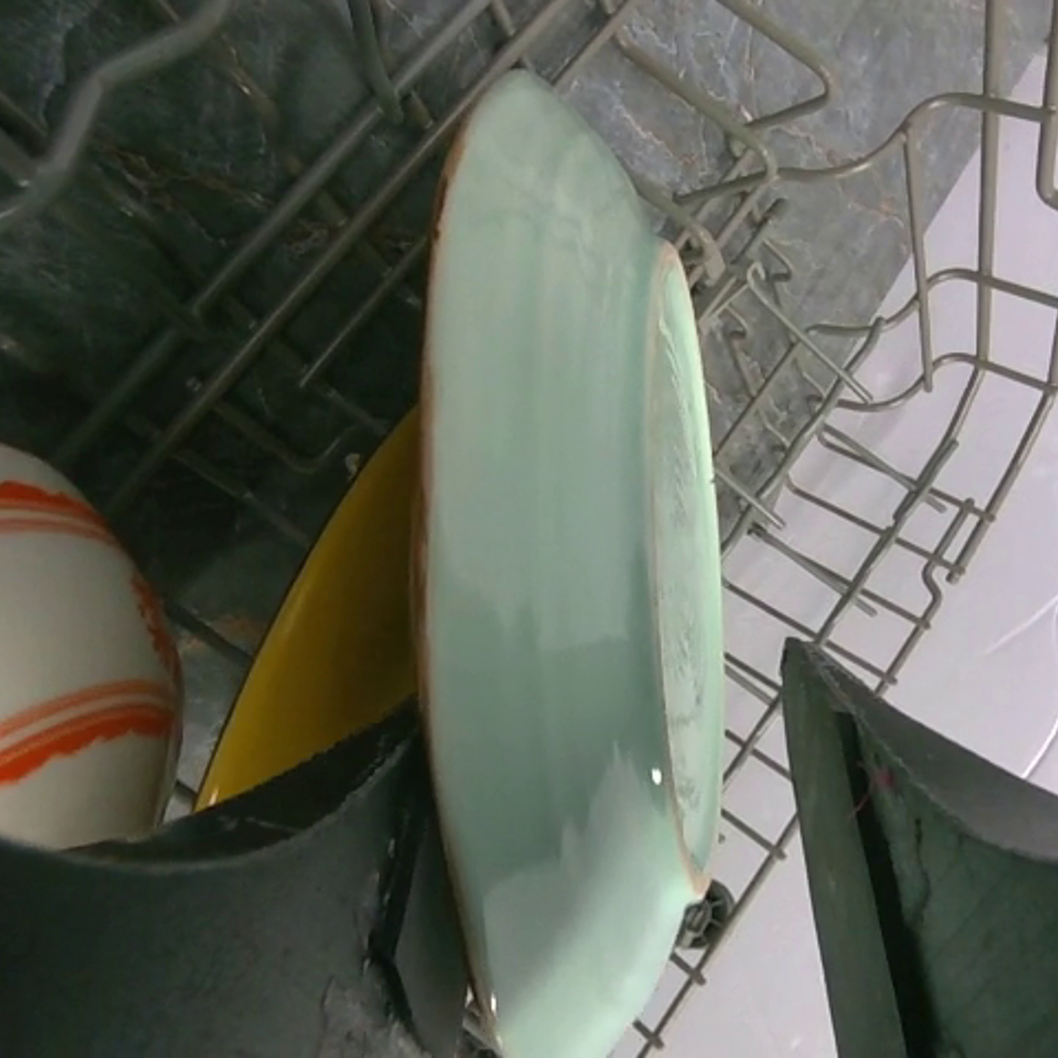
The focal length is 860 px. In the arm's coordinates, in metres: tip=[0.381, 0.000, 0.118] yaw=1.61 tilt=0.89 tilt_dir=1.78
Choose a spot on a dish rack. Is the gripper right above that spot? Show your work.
Dish rack: at (197, 419)
Spot straight below the gripper: (299, 432)
Offset right in the picture ≈ -0.021 m
Offset up in the picture ≈ 0.016 m
Picture right, in the arm's axes = (cos(yaw), sin(yaw)) = (cos(1.61), sin(1.61)) = (-0.039, 0.999)
Picture up, in the arm's axes = (-sin(yaw), cos(yaw)) = (-0.999, -0.039)
Move = offset right × picture right + offset up × picture up = -0.021 × (-0.039, 0.999) + 0.016 × (-0.999, -0.039) = (-0.015, -0.022) m
Target = tip + move = (0.381, 0.000) + (-0.015, -0.022) = (0.366, -0.022) m
Distance to move = √((-0.015)² + (-0.022)²) = 0.027 m
Lined up (within 0.02 m)? 0.027 ≥ 0.02, so no
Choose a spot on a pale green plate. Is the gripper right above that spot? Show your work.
Pale green plate: at (567, 541)
Spot straight below the gripper: (299, 432)
Offset right in the picture ≈ -0.025 m (measured in the arm's xy plane; from this camera angle, the point appears right of the landing spot)
Offset up in the picture ≈ 0.049 m (measured in the arm's xy plane; from this camera angle, the point appears below the landing spot)
Picture right, in the arm's axes = (cos(yaw), sin(yaw)) = (cos(1.61), sin(1.61)) = (-0.039, 0.999)
Picture up, in the arm's axes = (-sin(yaw), cos(yaw)) = (-0.999, -0.039)
Move = offset right × picture right + offset up × picture up = -0.025 × (-0.039, 0.999) + 0.049 × (-0.999, -0.039) = (-0.048, -0.027) m
Target = tip + move = (0.381, 0.000) + (-0.048, -0.027) = (0.333, -0.027) m
Distance to move = √((-0.048)² + (-0.027)²) = 0.055 m
Lined up (within 0.02 m)? 0.055 ≥ 0.02, so no
